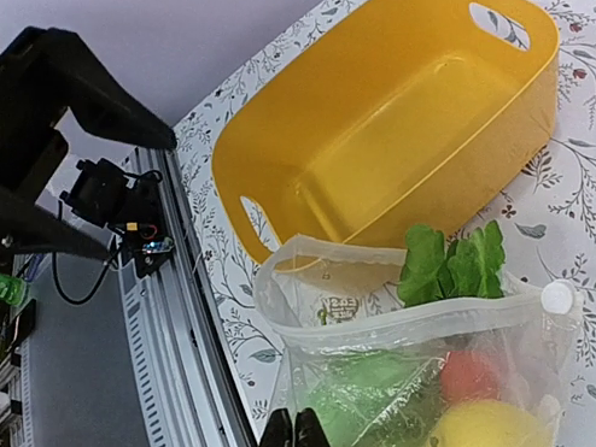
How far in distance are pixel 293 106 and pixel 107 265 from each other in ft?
1.368

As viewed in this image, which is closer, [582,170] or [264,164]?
[582,170]

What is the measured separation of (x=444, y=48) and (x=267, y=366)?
1.298 ft

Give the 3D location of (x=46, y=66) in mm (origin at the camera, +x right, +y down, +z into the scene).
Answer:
(-119, -74, 159)

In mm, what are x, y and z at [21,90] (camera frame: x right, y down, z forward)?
(-130, -62, 156)

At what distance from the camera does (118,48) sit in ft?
2.019

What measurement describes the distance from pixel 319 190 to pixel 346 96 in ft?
0.358

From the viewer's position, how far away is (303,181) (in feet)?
1.529

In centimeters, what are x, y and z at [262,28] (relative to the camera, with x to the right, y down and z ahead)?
(-6.3, -35.3, 68.4)

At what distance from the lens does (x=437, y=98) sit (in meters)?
0.419

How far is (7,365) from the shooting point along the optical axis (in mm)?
689

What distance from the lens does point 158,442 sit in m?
0.422

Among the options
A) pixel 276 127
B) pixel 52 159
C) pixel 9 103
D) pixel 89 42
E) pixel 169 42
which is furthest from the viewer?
pixel 169 42

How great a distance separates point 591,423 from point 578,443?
0.018 meters

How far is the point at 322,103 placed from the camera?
0.433m

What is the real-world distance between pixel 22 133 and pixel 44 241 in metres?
0.061

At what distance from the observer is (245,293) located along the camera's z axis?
45.3 centimetres

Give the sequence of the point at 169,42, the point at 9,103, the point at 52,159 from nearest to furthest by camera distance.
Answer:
the point at 9,103 < the point at 52,159 < the point at 169,42

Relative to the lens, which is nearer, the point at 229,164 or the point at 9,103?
the point at 9,103

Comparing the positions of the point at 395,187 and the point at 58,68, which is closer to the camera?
the point at 58,68

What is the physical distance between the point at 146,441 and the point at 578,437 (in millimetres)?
455

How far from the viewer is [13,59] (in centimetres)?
15.4

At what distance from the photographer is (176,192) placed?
0.615 m
